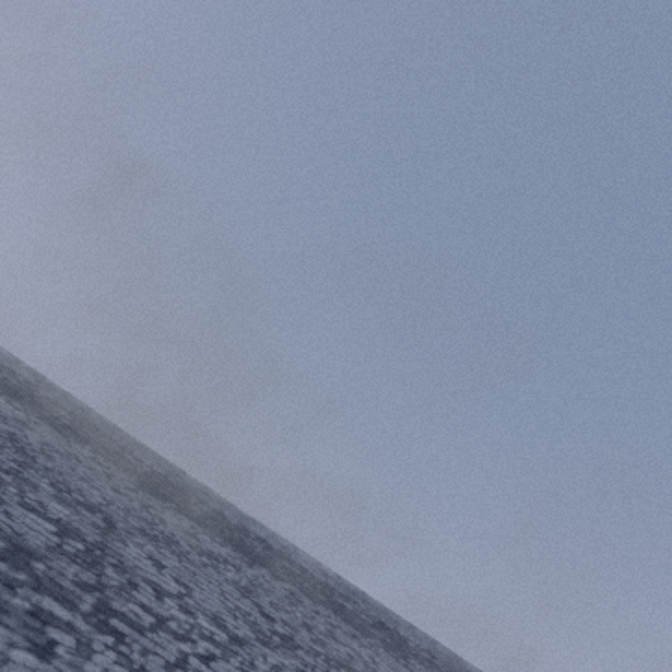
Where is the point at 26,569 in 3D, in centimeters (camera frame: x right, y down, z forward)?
(-357, 272, 647)

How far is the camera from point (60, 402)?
1122 cm

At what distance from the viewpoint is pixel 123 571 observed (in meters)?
7.57

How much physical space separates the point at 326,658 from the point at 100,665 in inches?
160

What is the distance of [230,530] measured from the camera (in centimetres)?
1088

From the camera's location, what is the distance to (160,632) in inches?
267

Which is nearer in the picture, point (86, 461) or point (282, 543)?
point (86, 461)

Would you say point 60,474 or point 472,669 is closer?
point 60,474

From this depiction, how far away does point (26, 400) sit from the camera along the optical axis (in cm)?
1077

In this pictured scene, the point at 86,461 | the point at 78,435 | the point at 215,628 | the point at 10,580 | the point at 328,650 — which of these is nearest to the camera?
the point at 10,580

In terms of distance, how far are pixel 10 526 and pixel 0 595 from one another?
53.4 inches

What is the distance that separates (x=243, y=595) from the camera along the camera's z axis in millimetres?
8920

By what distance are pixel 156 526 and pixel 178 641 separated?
278 cm

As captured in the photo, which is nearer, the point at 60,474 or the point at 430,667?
the point at 60,474

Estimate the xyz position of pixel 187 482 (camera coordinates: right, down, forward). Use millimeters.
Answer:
(-2924, 2965, 11348)

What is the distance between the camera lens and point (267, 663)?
7509 mm

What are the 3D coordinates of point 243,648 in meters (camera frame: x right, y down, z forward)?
(-1.27, 4.32, 7.50)

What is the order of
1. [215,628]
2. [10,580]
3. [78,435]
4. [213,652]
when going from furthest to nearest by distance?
[78,435], [215,628], [213,652], [10,580]

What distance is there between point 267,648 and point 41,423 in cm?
567

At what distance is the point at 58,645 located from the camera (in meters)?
5.63

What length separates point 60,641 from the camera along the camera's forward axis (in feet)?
18.7

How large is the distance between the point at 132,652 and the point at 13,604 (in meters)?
1.36

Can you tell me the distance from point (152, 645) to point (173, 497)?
174 inches
